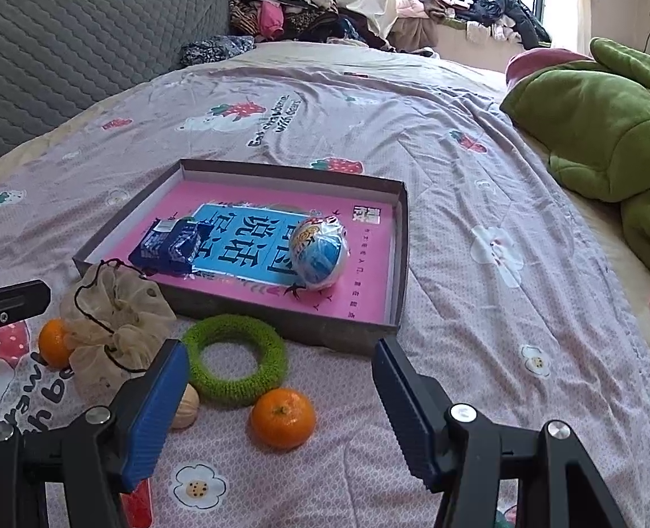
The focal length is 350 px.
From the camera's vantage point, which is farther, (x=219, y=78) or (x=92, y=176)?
(x=219, y=78)

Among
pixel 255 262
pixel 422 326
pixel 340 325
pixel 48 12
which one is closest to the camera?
pixel 340 325

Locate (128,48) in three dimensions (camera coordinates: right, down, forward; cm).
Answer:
(-64.4, -73.5, 87.8)

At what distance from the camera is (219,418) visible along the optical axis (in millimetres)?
206

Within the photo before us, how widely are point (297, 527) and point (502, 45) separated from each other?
3.061 metres

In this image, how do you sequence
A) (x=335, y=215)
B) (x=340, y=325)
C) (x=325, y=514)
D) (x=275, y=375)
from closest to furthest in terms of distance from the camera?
(x=325, y=514), (x=275, y=375), (x=340, y=325), (x=335, y=215)

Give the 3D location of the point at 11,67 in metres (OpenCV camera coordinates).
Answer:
(-0.747, -0.484, 0.485)

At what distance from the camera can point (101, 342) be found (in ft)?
0.666

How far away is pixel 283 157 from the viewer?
0.505 meters

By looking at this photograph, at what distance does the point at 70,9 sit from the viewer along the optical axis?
0.601 m

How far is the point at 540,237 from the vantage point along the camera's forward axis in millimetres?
386

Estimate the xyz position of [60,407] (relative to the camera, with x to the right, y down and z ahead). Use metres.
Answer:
(-0.194, 0.112, 0.190)

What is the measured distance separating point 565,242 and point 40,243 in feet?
2.128

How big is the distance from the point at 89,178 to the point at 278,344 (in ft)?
1.405

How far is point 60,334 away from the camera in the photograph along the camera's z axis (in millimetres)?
210

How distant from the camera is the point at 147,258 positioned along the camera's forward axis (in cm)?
30.1

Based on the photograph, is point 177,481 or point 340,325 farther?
point 340,325

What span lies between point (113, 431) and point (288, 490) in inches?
5.77

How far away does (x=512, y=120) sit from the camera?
682mm

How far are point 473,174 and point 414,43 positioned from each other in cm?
235.1

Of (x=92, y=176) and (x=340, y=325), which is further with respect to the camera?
(x=92, y=176)

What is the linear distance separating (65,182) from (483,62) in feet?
9.532

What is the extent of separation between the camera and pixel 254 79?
2.715 ft
